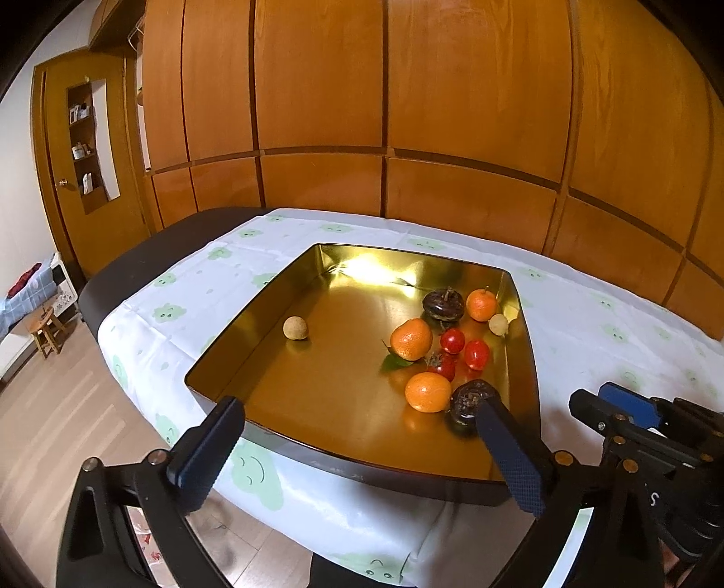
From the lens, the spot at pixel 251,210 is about seventy-two centimetres away.
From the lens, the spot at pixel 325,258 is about forty centimetres away.
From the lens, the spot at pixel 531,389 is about nineteen centimetres away.
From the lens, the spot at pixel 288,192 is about sixty-nine centimetres away.
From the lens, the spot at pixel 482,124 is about forty-one centimetres away.
